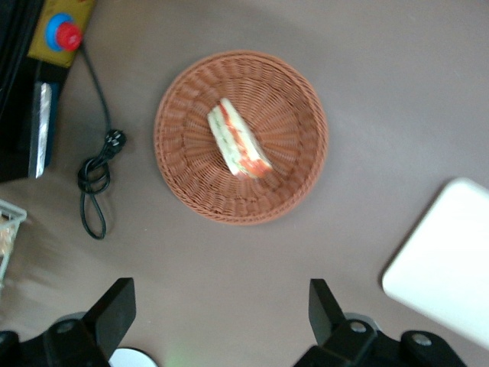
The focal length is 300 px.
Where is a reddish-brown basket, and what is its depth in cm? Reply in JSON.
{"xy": [273, 99], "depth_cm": 52.3}
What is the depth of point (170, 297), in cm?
63.0
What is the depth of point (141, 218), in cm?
59.6
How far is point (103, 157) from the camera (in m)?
0.56
